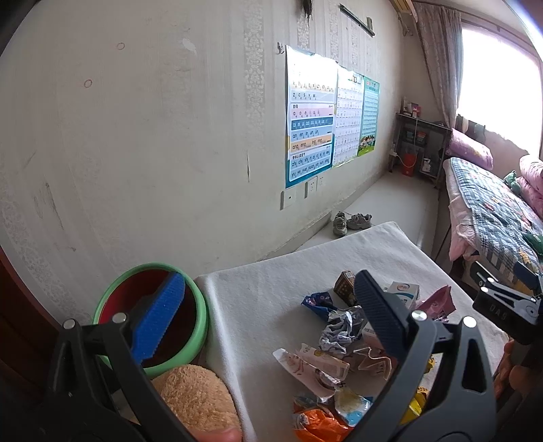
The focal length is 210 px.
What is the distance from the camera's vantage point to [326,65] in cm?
76.2

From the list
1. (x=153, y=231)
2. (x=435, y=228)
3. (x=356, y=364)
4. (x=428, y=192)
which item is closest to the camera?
(x=356, y=364)

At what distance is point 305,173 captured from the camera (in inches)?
37.66

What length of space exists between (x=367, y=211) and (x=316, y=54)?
3.811 ft

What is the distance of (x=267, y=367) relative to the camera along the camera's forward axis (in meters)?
0.25

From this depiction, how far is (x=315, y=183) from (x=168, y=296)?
1.02 meters

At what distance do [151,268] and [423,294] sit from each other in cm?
58.8

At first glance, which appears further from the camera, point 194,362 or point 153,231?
point 153,231

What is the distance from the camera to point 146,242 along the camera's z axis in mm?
506

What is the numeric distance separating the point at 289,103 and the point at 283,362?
782mm

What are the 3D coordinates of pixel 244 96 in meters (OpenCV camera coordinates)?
(-0.082, -0.359, 0.559)

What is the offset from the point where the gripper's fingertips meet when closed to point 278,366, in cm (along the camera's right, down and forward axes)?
(1.1, 19.5, 12.4)

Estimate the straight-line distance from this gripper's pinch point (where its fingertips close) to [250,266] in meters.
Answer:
0.32

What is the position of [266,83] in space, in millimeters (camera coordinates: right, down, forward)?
(-14, -434, 595)

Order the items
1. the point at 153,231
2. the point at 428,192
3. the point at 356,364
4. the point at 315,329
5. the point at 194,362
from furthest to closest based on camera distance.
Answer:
1. the point at 428,192
2. the point at 153,231
3. the point at 315,329
4. the point at 194,362
5. the point at 356,364

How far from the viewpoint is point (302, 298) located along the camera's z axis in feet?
1.20

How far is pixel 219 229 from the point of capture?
2.294 ft

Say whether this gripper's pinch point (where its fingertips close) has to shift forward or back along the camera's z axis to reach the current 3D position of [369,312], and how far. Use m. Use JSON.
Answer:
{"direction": "back", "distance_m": 0.048}

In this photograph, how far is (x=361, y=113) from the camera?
3.919 feet

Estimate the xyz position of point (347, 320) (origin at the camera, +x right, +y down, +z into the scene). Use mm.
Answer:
(111, 154, 261)

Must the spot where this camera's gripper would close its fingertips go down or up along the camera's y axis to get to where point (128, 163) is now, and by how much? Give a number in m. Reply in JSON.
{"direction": "up", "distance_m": 0.154}

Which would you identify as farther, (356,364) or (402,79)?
(402,79)

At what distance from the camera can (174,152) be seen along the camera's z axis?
480 mm

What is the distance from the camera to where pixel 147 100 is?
14.57 inches

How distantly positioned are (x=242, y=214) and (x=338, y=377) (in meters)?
0.62

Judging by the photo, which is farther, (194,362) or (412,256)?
(412,256)

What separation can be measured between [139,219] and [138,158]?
6.24 inches
